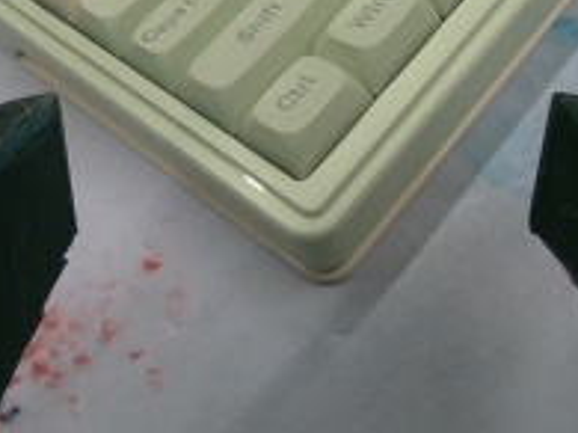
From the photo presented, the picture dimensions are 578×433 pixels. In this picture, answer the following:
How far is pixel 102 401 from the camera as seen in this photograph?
138mm

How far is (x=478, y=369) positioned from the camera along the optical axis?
123 millimetres

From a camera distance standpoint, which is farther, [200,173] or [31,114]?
[200,173]

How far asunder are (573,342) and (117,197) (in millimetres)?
107

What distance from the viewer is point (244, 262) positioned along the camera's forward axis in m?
0.144

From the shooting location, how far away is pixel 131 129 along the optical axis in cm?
15.1

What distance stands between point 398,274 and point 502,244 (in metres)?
0.022

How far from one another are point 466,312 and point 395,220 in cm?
2.4

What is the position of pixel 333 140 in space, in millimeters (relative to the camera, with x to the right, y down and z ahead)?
(9, -15, 126)

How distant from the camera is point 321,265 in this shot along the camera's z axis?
13.0 cm

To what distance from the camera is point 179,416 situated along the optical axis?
0.133m

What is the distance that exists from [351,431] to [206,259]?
0.049 meters

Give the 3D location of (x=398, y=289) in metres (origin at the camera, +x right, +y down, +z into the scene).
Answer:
(0.022, 0.015, 0.133)

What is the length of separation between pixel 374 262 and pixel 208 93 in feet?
0.161

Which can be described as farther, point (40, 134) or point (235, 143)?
point (235, 143)

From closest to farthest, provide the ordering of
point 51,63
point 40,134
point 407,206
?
point 40,134 < point 407,206 < point 51,63

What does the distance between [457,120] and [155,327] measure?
7.9cm

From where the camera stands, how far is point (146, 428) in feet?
0.437

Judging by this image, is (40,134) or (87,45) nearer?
(40,134)

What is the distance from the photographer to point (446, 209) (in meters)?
0.138

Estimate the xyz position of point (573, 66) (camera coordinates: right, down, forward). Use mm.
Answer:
(64, -34, 145)

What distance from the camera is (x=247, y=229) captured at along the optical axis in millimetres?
144

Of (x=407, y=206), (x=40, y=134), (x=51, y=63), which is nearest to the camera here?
(x=40, y=134)
